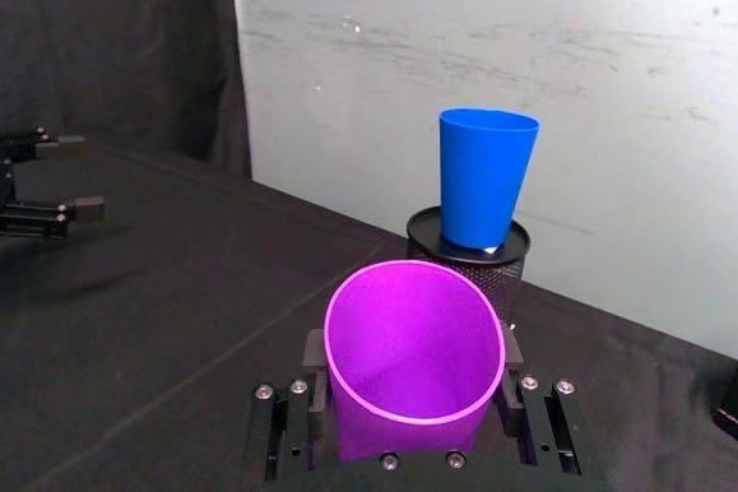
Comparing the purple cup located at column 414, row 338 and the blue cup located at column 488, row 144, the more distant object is the blue cup.
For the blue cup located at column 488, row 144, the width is 5.0 cm.
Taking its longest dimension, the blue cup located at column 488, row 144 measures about 9.5 cm.
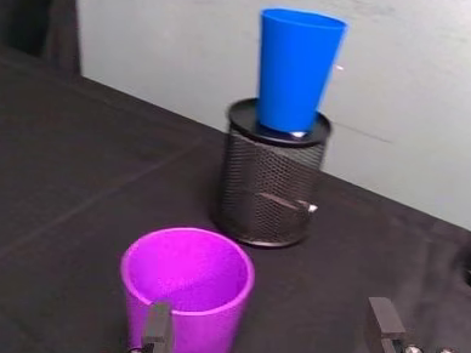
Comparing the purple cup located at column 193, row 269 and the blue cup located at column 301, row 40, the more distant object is the blue cup.
